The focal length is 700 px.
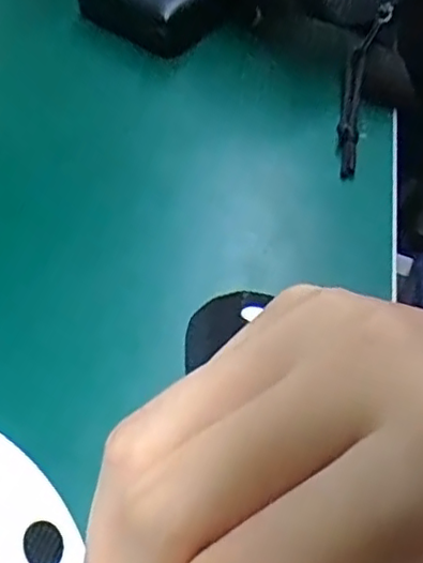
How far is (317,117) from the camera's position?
1.182 feet

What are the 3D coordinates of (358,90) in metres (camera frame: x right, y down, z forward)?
(0.072, -0.093, 0.354)

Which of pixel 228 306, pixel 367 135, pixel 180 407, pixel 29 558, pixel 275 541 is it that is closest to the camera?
pixel 275 541

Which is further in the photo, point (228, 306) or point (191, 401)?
point (228, 306)

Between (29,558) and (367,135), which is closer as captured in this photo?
(29,558)

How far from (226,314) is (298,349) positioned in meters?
0.113

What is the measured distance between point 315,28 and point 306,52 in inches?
0.47

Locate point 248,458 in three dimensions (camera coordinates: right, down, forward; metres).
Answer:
(0.005, 0.026, 0.099)

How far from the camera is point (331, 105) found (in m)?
0.356

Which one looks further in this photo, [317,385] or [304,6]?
[304,6]

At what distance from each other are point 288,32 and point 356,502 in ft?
1.060

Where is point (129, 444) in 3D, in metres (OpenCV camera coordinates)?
(-0.013, 0.027, 0.112)

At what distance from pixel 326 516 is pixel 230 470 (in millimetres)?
15

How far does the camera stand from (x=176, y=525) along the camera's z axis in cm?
9.7

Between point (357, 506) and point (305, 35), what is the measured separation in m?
0.316

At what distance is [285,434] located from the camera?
0.327ft

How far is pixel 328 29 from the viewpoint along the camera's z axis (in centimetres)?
35.5

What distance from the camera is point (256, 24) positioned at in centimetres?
38.9

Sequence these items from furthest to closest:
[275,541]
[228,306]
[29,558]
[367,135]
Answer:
[367,135], [228,306], [29,558], [275,541]

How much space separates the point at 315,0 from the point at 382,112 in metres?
0.064

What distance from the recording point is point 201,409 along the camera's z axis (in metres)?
0.111

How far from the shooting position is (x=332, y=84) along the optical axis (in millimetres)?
356

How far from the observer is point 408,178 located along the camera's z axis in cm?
43.4
